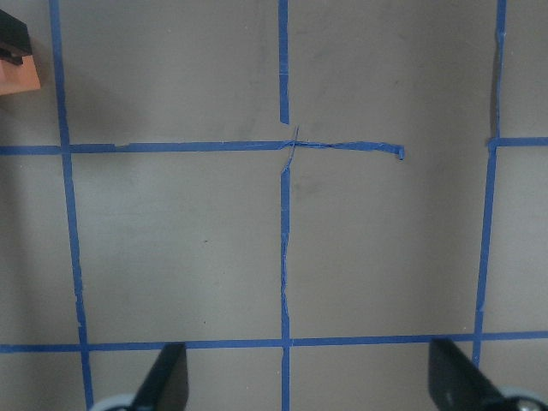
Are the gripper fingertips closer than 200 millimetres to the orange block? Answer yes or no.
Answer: No.
